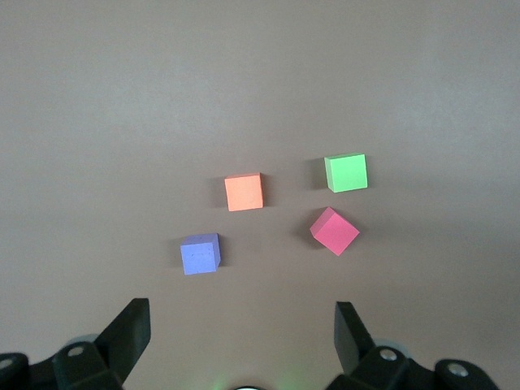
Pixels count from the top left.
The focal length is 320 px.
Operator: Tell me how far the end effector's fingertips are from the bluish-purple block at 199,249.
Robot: 44.4 centimetres
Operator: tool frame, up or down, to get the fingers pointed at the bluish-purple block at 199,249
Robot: Down
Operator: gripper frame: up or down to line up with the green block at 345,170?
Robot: Up
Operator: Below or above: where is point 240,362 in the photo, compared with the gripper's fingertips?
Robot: Below
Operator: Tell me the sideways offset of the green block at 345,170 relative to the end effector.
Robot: Right 15.6 centimetres
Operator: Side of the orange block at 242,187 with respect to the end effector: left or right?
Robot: Left
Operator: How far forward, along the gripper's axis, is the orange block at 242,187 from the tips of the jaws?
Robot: 40.9 centimetres
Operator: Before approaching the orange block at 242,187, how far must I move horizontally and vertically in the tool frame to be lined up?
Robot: Left 2.6 centimetres / up 4.7 centimetres
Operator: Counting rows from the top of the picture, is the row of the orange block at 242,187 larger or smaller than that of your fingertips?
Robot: Smaller
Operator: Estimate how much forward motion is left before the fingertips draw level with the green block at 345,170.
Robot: 39.8 centimetres
